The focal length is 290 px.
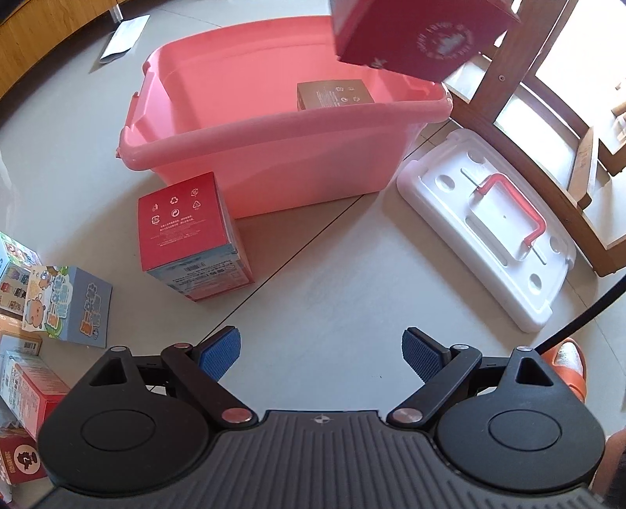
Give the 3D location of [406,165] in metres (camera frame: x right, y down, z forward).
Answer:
(0.115, -0.128, 0.361)

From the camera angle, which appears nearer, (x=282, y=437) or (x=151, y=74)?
(x=282, y=437)

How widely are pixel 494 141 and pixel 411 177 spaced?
0.18 metres

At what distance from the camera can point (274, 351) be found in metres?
0.28

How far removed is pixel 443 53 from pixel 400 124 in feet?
0.27

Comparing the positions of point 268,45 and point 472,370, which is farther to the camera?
point 268,45

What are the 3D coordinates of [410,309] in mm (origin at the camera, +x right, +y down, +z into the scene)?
(97, 52, 299)

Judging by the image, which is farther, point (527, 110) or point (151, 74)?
point (527, 110)

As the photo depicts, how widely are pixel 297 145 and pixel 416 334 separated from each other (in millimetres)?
163

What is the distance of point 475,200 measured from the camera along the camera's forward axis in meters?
0.34

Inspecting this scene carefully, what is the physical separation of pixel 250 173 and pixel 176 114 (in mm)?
144

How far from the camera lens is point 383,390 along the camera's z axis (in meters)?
0.27

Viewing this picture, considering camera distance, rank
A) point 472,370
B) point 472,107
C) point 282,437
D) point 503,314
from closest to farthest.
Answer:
point 282,437 < point 472,370 < point 503,314 < point 472,107

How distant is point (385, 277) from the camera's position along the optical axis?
309 millimetres

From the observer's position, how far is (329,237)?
1.054 feet

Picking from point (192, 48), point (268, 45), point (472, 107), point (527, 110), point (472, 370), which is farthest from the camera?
point (527, 110)

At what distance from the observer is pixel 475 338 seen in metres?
0.29

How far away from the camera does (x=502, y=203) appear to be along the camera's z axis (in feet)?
1.12

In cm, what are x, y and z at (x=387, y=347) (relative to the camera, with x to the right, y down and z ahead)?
(6.9, 8.9, 28.5)

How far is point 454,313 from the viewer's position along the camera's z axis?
30.0 cm

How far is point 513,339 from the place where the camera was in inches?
11.47

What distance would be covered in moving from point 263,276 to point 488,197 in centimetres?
30.7

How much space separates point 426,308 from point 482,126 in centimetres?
29.6
